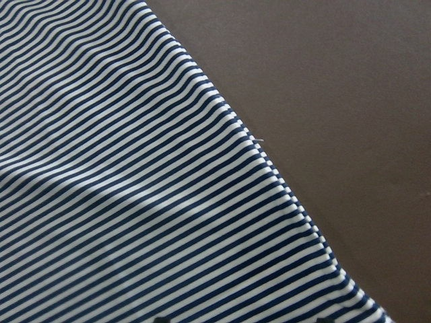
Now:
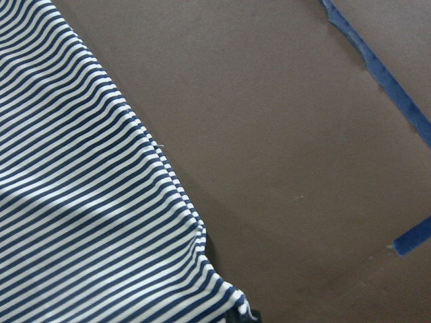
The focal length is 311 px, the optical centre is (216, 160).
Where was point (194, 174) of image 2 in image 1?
[299, 170]
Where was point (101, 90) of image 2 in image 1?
[193, 81]
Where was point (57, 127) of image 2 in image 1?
[146, 122]
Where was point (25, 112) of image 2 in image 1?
[112, 107]
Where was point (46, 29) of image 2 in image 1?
[131, 21]
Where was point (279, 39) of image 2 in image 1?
[390, 19]
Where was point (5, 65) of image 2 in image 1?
[89, 60]
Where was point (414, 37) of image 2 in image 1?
out of view
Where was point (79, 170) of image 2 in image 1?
[171, 166]
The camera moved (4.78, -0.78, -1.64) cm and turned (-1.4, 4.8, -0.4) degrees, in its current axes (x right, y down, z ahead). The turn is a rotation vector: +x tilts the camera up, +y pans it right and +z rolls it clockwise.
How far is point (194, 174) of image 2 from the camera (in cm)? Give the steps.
In image 1: (299, 170)
Lens distortion: small
With the camera's turn undone = (299, 170) rotated by (1.4, -4.8, 0.4) degrees = (272, 163)
Parallax in x = 272 - 194 = 78 px
Pixels from centre = 272 - 216 = 56 px
Depth = (focal length * move right - pixels from centre * move ahead) / parallax = (311 * 4.78 - 56 * (-1.64)) / 78 = (1486.58 - (-91.84)) / 78 = 1578.42 / 78 = 20.2 cm
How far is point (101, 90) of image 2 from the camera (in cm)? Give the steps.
In image 1: (193, 81)
Lens distortion: small
With the camera's turn undone = (193, 81) rotated by (1.4, -4.8, 0.4) degrees = (167, 72)
Parallax in x = 167 - 101 = 66 px
Pixels from centre = 167 - 216 = -49 px
Depth = (focal length * move right - pixels from centre * move ahead) / parallax = (311 * 4.78 - (-49) * (-1.64)) / 66 = (1486.58 - 80.36) / 66 = 1406.22 / 66 = 21.3 cm
